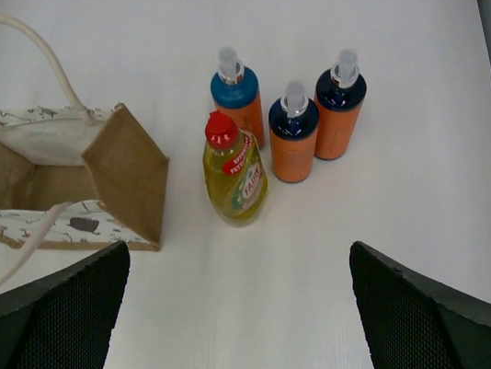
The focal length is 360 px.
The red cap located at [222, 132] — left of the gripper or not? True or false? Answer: True
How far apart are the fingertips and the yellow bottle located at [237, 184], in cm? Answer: 22.8 centimetres
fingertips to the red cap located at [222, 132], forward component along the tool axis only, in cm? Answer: 16.3 centimetres
